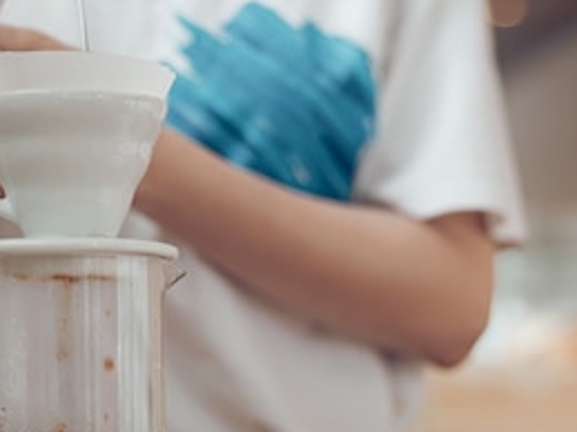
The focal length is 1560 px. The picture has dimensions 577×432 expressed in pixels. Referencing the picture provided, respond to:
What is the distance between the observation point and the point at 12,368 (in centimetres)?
66

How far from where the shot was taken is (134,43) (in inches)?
42.7

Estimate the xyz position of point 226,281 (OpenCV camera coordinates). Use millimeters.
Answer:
(-42, 45, 1060)

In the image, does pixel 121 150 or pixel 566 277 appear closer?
pixel 121 150

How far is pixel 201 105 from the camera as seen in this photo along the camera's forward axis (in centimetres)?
107

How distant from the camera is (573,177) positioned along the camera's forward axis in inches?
303

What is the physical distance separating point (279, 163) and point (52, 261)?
0.43m

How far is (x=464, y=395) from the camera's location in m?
3.24

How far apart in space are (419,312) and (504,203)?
0.10 metres

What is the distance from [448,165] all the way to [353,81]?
90mm

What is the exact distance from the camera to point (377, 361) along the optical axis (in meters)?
1.13

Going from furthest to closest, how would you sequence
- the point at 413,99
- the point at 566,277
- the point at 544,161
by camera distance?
the point at 544,161
the point at 566,277
the point at 413,99

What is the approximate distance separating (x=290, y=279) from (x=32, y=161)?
38 centimetres

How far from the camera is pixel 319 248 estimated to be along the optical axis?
994 mm

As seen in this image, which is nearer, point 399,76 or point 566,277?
point 399,76

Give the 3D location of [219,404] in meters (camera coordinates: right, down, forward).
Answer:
(-0.05, 0.13, 1.06)

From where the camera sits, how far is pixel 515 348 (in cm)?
426

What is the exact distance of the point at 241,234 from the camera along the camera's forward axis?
0.96 m

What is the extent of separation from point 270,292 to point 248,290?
4cm

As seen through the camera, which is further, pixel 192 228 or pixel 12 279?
pixel 192 228

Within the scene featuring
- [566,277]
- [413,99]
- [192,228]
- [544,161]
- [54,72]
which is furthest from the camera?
[544,161]

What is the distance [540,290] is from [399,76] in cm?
345

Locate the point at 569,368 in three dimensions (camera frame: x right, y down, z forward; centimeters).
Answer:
(70, 38, 392)
